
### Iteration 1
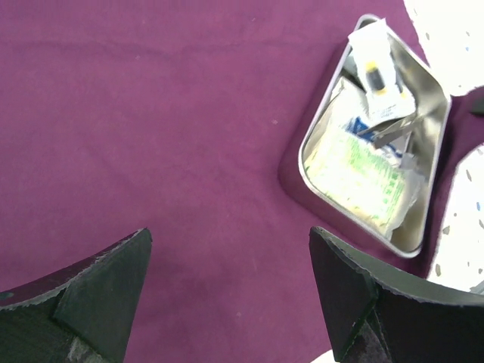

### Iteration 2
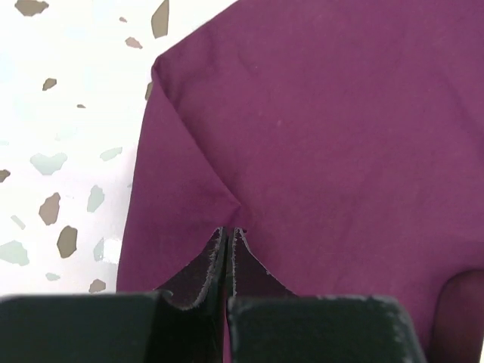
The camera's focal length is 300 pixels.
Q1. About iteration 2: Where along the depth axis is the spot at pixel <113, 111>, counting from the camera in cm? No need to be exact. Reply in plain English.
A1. 18 cm or so.

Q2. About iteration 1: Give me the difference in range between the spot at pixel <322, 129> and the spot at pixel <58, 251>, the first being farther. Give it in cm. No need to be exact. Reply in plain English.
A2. Just about 10 cm.

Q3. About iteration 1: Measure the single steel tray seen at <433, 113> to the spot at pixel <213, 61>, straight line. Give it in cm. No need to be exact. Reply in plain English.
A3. Looks like 28 cm.

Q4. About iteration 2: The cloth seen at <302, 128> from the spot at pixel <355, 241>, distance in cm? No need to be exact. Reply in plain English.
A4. approx 8 cm

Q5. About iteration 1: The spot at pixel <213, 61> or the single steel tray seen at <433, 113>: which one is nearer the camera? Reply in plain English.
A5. the spot at pixel <213, 61>

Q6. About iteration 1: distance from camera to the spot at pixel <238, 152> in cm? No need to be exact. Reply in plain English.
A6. It's roughly 26 cm from the lens.

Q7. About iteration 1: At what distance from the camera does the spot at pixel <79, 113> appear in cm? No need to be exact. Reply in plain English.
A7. Estimated at 21 cm.

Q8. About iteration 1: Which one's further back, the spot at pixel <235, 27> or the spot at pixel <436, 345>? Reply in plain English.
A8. The farther one is the spot at pixel <235, 27>.

